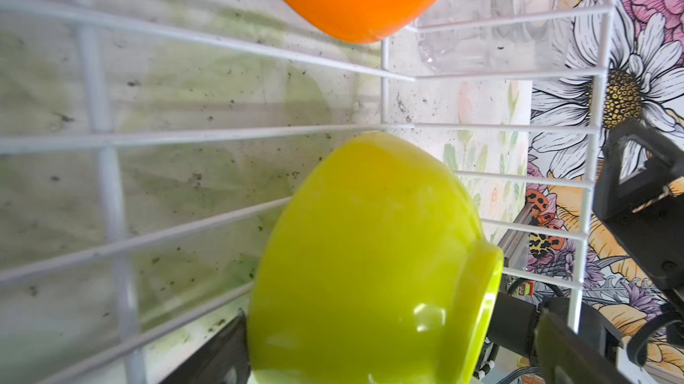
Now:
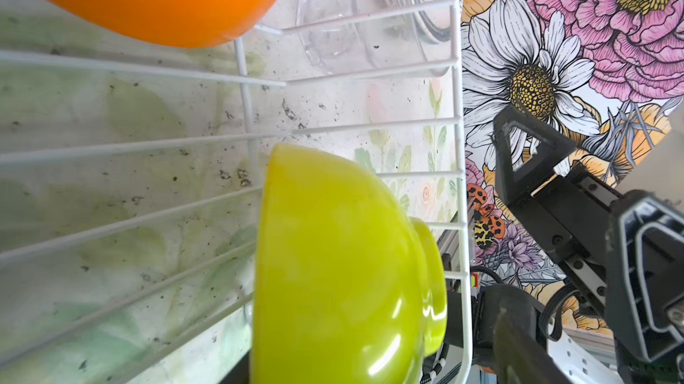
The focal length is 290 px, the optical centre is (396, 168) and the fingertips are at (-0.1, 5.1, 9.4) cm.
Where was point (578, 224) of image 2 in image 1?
out of view
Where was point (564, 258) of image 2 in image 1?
[673, 286]
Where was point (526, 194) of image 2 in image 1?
[628, 211]
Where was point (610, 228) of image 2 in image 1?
out of view
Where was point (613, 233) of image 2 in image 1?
out of view
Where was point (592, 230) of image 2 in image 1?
out of view
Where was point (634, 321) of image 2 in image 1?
out of view
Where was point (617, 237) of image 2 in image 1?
out of view
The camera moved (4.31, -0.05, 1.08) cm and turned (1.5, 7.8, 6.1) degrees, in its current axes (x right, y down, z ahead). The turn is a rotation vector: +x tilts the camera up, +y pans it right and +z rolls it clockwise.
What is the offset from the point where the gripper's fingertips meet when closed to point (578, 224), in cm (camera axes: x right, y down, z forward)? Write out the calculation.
In image 1: out of view, so can't triangulate
Depth by eye ≈ 20.5 cm
Right of the camera ≈ 12.9 cm
Down from the camera ≈ 3.7 cm
From the fingertips = (right, down, depth) - fingertips = (12.9, 3.7, 20.5) - (-0.1, 5.1, 9.4) = (13.0, -1.4, 11.1) cm
Is that point where the fingertips would close? no
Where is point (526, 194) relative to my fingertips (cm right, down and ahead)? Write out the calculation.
In image 1: (628, 211)
Lens distortion: small
Without the rotation = (628, 211) rotated by (-1.5, -7.8, -6.1) degrees = (573, 194)
Shift in x = 573 - 526 = 47 px
Pixels from centre = 573 - 396 = 177 px
Depth = (focal length · move right - pixels from centre · move ahead) / shift = (290 · 4.31 - 177 · 1.08) / 47 = (1249.9 - 191.16) / 47 = 1058.74 / 47 = 22.5 cm
Right of the camera = (x - centre x) · depth / focal length = (526 - 396) · 22.5 / 290 = 10.1 cm
Down from the camera = (y - centre y) · depth / focal length = (194 - 168) · 22.5 / 290 = 2.0 cm
From the fingertips = (right, down, depth) - fingertips = (10.1, 2.0, 22.5) - (-0.1, 5.1, 9.4) = (10.2, -3.1, 13.1) cm
Is that point where the fingertips would close? no
